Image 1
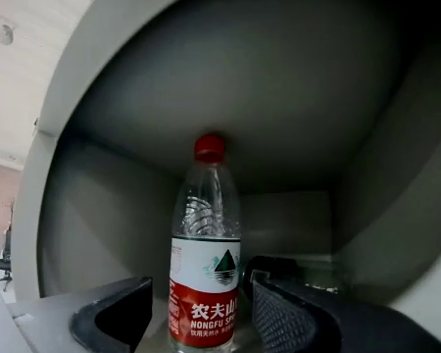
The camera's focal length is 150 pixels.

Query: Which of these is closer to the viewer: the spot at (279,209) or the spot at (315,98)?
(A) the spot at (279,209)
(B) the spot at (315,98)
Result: B
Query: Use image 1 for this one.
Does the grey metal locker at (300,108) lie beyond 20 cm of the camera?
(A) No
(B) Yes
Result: A
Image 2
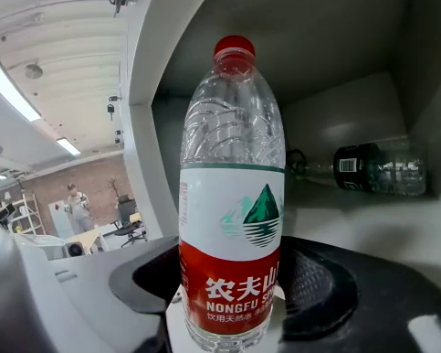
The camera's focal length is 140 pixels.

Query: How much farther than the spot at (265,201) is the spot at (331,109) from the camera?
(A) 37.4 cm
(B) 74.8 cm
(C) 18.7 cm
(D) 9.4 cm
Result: C
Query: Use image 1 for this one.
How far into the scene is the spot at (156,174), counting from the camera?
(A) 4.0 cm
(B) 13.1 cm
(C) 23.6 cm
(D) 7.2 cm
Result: C
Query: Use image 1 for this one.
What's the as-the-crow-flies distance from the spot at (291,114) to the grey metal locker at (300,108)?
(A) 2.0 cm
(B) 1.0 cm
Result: B
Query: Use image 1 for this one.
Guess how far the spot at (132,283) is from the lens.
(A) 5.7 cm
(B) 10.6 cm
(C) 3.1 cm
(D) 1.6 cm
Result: A
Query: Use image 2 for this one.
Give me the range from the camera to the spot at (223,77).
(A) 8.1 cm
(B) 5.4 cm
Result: A
